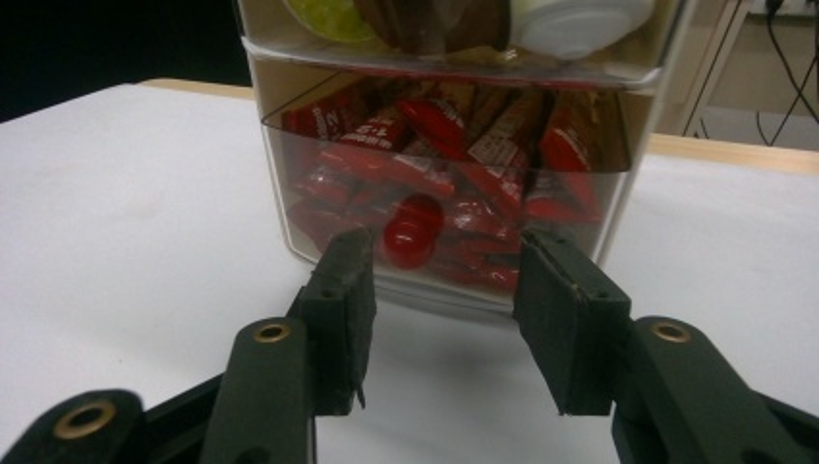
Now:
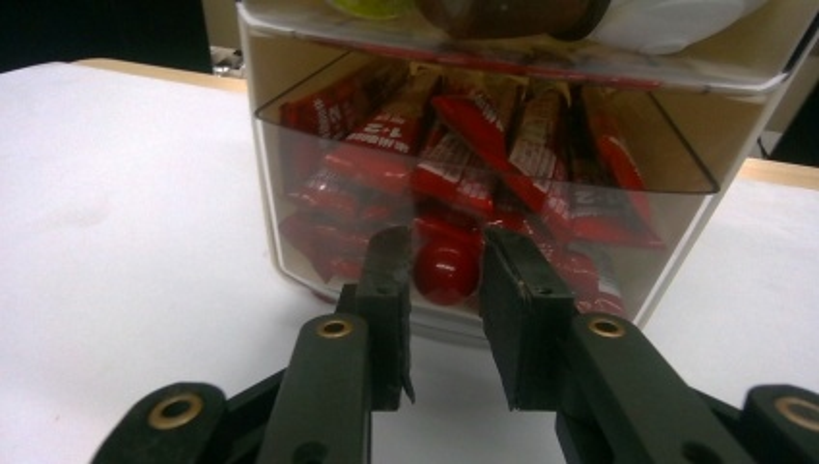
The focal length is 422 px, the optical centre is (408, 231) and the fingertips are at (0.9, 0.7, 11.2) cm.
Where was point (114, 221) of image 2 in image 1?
[167, 214]
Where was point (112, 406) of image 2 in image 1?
[163, 355]
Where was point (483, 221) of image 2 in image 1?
[447, 203]
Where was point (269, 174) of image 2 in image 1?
[276, 170]
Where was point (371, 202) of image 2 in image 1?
[360, 190]
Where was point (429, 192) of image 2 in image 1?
[403, 180]
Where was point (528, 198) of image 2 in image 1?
[482, 182]
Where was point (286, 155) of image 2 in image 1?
[289, 154]
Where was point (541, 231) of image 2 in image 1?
[496, 209]
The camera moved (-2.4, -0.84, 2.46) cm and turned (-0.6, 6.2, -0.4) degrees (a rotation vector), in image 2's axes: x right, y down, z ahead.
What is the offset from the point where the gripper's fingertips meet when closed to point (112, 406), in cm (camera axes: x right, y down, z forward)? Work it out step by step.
Same point in image 1: (163, 355)
Lens distortion: small
With the camera's turn undone = (163, 355) rotated by (0.6, -6.2, 0.4) degrees = (98, 357)
Parallax in y = 357 - 406 = -49 px
Pixels from centre = 357 - 231 = 126 px
Depth = (focal length × move down - pixels from centre × move ahead) / parallax = (422 × (-0.84) - 126 × 2.46) / (-49) = (-354.48 - 309.96) / (-49) = -664.44 / (-49) = 13.6 cm
Right of the camera ≈ -9.7 cm
Down from the camera ≈ 5.7 cm
Offset = (right, down, depth) - fingertips = (-9.7, 5.7, 13.6) - (0.9, 0.7, 11.2) = (-10.6, 5.0, 2.4) cm
Between the fingers? no
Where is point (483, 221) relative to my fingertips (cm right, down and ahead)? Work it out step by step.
Same point in image 1: (447, 203)
Lens distortion: small
With the camera's turn undone = (447, 203) rotated by (0.6, -6.2, 0.4) degrees = (401, 199)
Parallax in x = 401 - 483 = -82 px
Pixels from centre = 401 - 408 = -7 px
Depth = (focal length × move right - pixels from centre × move ahead) / parallax = (422 × (-2.4) - (-7) × 2.46) / (-82) = (-1012.8 - (-17.22)) / (-82) = -995.58 / (-82) = 12.1 cm
Right of the camera = (x - centre x) × depth / focal length = (483 - 408) × 12.1 / 422 = 2.2 cm
Down from the camera = (y - centre y) × depth / focal length = (221 - 231) × 12.1 / 422 = -0.3 cm
Offset = (right, down, depth) - fingertips = (2.2, -0.3, 12.1) - (0.9, 0.7, 11.2) = (1.3, -1.0, 0.9) cm
Between the fingers? maybe
